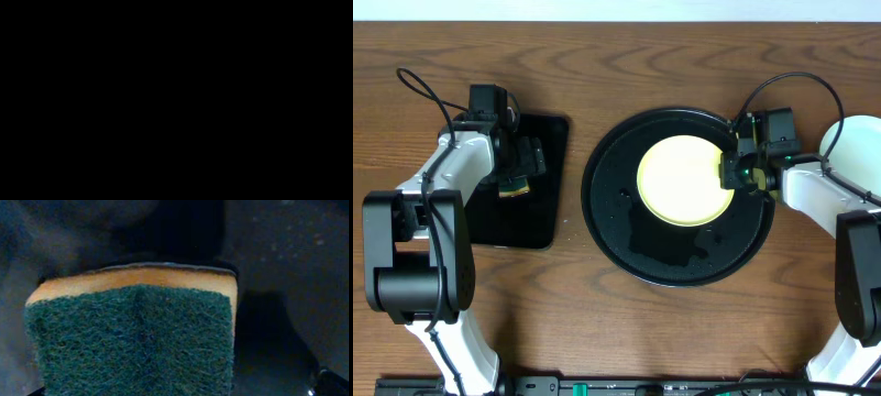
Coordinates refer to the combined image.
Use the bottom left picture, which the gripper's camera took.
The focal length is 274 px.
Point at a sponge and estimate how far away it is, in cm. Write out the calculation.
Pixel: (133, 358)
Endpoints: (36, 350), (233, 350)
Size in the image = 233 - 36 = 197 px
Physical size ≈ 5.2 cm
Distance = focal length * physical size / size in the image = 274 * 5.2 / 197 = 7.2 cm
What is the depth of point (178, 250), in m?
0.089
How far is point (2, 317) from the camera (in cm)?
8.7
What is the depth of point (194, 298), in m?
0.070
